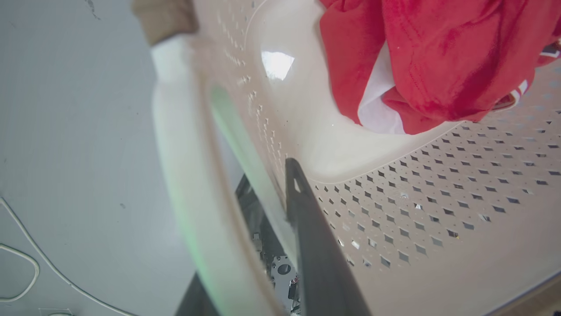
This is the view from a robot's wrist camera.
> What is the distance between point x=405, y=116 and point x=398, y=122, measured point to point (millimetres)?
about 12 mm
> Along the viewing direction, how far away is point x=353, y=105 (millimetres)?
about 217 mm
> distance point x=363, y=59 and point x=386, y=101
[millimetres]
about 51 mm
